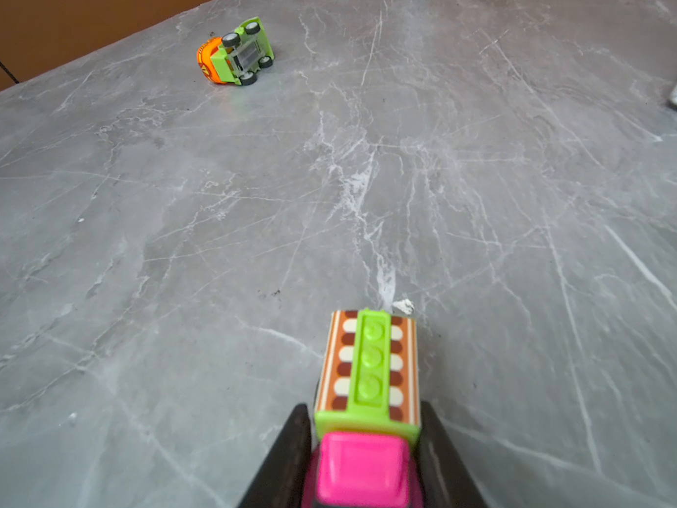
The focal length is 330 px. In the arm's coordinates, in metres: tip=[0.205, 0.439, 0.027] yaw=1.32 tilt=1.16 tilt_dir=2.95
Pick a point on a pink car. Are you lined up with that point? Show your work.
Pink car: pixel (363, 476)
Spot straight below the gripper: (357, 418)
Gap right in the picture: about 0.004 m
Gap up in the picture: about -0.015 m
Picture right, in the arm's axes = (cos(yaw), sin(yaw)) = (cos(1.32), sin(1.32)) = (0.248, 0.969)
Picture up, in the arm's axes = (-sin(yaw), cos(yaw)) = (-0.969, 0.248)
Move = gap right * picture right + gap up * picture up = 0.004 * (0.248, 0.969) + (-0.015) * (-0.969, 0.248) = (0.016, 0.000) m
New position = tip + move = (0.205, 0.439) + (0.016, 0.000) = (0.221, 0.439) m
Distance to move = sqrt(0.016^2 + 0.000^2) = 0.016 m
Lined up (within 0.02 m)? 0.016 < 0.02, so yes
